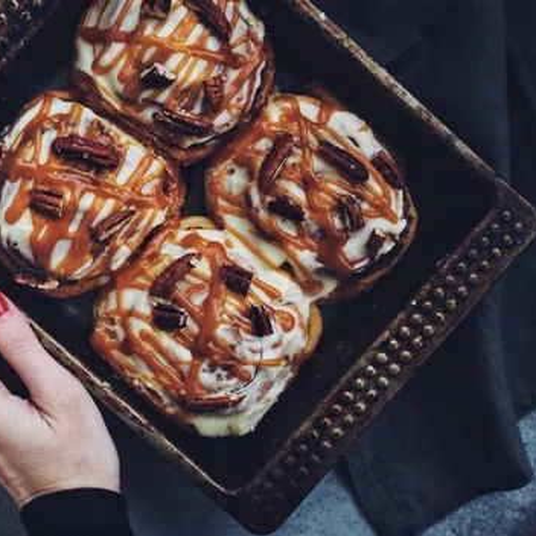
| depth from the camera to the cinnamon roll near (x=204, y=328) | 566 millimetres. |
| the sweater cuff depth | 564 millimetres. |
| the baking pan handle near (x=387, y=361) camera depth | 570 millimetres. |
